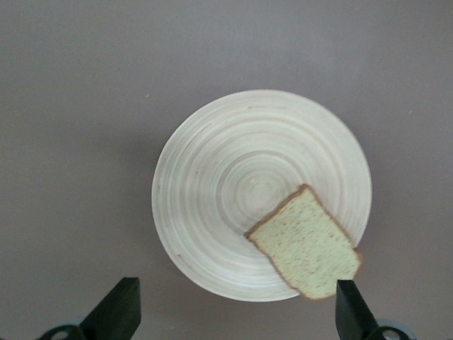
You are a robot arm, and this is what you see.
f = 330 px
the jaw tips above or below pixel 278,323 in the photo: Above
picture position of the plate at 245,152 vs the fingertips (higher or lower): Higher
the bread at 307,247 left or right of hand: Right
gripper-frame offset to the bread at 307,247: Right 3.0 inches, down 3.3 inches and forward 11.4 inches
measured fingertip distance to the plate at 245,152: 12.1 inches
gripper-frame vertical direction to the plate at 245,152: Up
